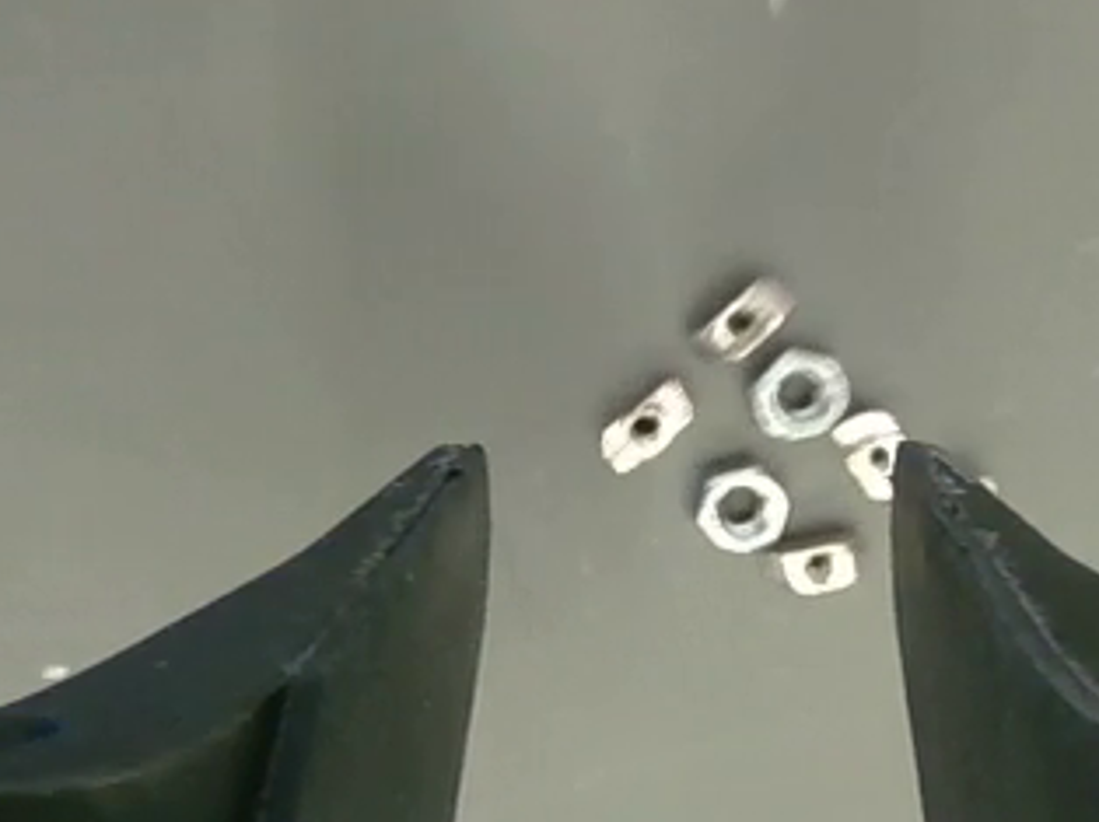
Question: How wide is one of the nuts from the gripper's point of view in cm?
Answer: Approx. 1.5cm

